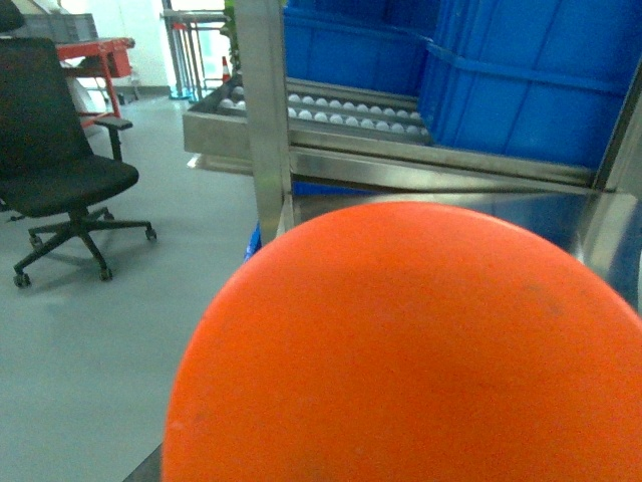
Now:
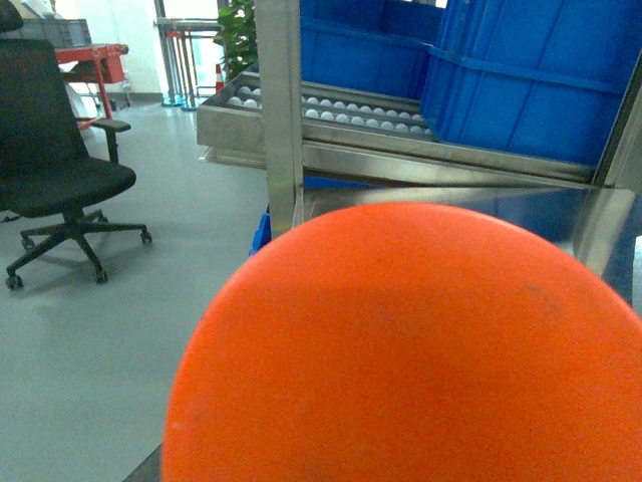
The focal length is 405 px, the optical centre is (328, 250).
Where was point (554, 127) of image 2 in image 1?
[553, 128]
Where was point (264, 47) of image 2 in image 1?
[246, 52]
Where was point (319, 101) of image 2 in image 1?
[314, 101]
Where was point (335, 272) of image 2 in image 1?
moved
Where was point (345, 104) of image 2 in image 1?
[341, 103]
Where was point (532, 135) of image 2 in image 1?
[530, 136]
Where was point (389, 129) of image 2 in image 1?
[385, 129]
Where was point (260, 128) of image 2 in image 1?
[246, 133]
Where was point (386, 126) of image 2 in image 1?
[382, 126]
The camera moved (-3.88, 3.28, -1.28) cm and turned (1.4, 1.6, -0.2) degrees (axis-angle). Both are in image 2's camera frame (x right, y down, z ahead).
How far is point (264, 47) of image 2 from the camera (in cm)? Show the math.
In image 1: (246, 52)
Lens distortion: small
Corrected for the turn = (246, 52) rotated by (-1.4, -1.6, 0.2) degrees = (236, 63)
Shift in x = 236 - 264 = -28 px
Pixels from centre = 236 - 328 = -92 px
Depth = (focal length · move right - pixels from centre · move ahead) / shift = (405 · (-3.88) - (-92) · (-1.28)) / (-28) = (-1571.4 - 117.76) / (-28) = -1689.16 / (-28) = 60.3 cm
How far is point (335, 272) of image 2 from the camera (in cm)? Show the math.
In image 1: it moved, so can't triangulate
Depth ≈ 7.0 cm
